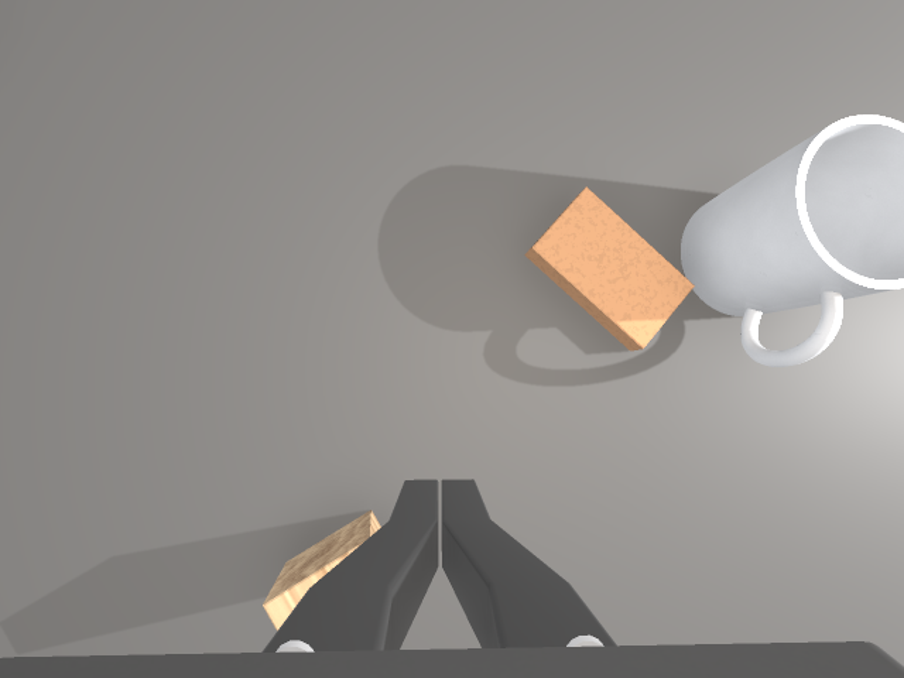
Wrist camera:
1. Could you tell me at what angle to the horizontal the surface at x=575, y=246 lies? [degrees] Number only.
0
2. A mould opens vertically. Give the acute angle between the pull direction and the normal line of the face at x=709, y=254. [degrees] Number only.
88
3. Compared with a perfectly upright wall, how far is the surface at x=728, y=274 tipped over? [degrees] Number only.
2
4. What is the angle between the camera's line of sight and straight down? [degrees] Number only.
9
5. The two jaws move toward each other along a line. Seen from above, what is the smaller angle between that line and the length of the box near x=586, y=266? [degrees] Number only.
42
